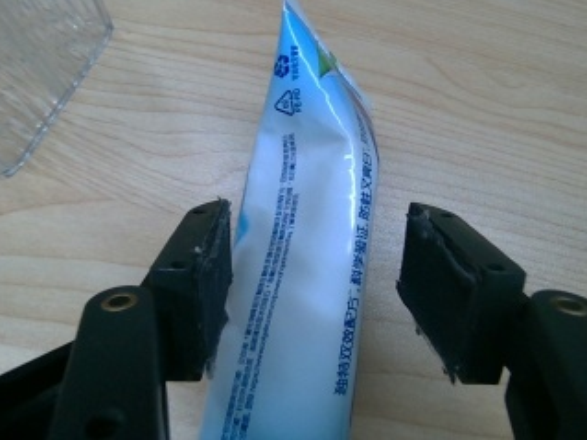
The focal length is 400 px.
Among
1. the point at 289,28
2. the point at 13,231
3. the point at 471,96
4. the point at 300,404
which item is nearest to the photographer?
the point at 300,404

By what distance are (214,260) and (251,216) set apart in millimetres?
34

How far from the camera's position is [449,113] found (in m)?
0.157

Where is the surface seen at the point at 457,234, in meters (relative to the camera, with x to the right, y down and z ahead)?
(0.034, 0.003, 0.084)

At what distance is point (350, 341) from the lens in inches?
3.63

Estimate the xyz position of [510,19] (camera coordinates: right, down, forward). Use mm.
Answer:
(93, -86, 173)

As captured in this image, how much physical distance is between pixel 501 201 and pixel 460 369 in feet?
0.289

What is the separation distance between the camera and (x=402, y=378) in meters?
0.127

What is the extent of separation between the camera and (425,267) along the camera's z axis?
91mm

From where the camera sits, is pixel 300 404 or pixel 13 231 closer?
pixel 300 404

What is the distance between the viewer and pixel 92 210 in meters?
0.141

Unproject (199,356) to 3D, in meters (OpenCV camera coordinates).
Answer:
(-0.018, 0.026, 0.075)

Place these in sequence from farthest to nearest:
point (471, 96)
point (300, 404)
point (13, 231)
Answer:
point (471, 96), point (13, 231), point (300, 404)

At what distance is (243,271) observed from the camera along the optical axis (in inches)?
4.13

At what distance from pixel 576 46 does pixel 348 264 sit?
0.153 m

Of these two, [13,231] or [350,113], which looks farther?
[13,231]

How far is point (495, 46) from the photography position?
0.551 ft

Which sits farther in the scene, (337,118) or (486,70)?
(486,70)

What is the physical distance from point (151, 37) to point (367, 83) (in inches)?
3.61

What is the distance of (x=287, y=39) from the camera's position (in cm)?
11.0

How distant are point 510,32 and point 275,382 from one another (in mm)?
171

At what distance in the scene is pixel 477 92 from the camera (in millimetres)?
161

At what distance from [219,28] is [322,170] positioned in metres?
0.100
